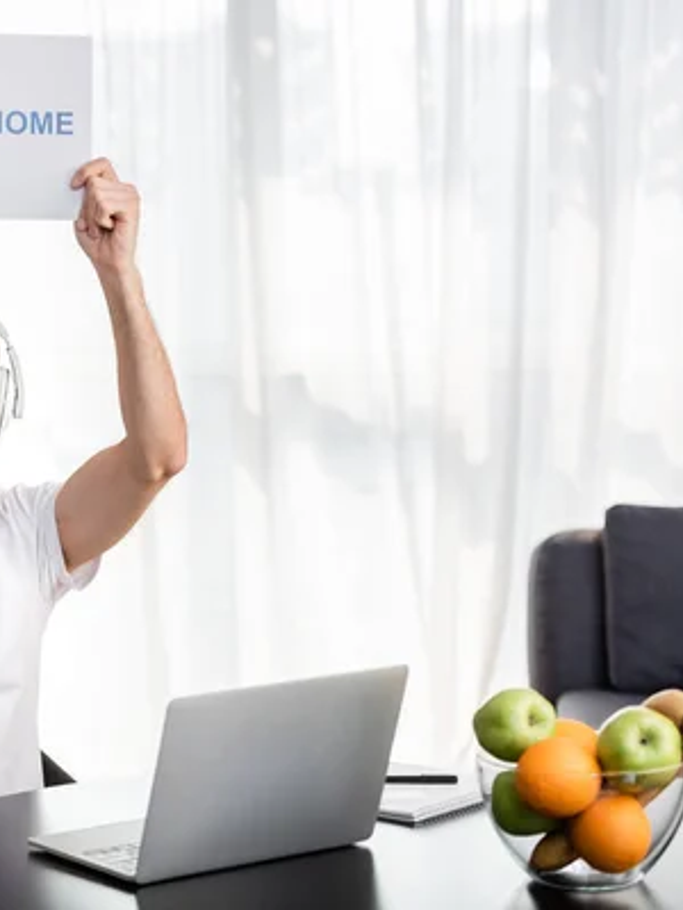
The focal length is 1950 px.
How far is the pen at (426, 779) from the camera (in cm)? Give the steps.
Edge pixels: (385, 778), (459, 778)
Actual size across the line of sight ≈ 8.1 cm
Size in pixels = 459 - 385 = 74 px
Distance = focal length × actual size / size in pixels = 1950 × 8.1 / 74 = 213.4 cm
